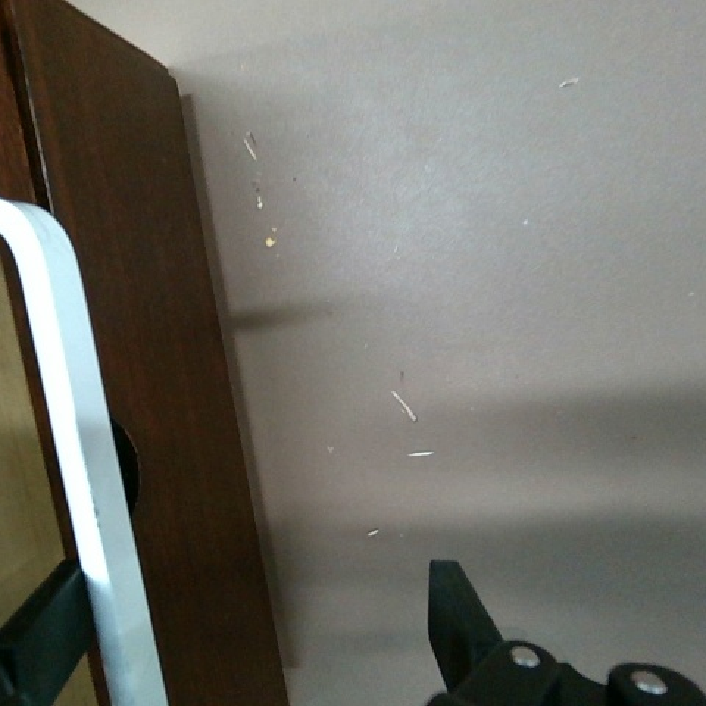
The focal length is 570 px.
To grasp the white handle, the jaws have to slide left.
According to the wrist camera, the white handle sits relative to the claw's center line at 3.6 inches up.
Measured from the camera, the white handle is 5.2 inches away.
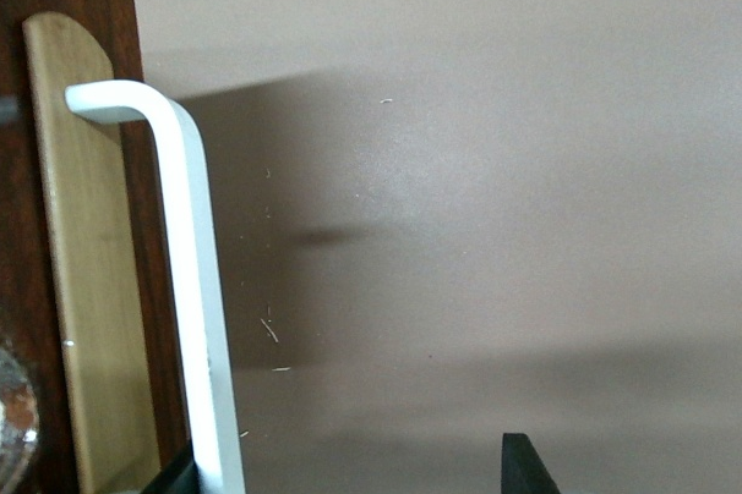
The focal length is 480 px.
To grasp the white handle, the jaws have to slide left.
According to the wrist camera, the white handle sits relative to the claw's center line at 4.3 inches up.
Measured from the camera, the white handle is 5.1 inches away.
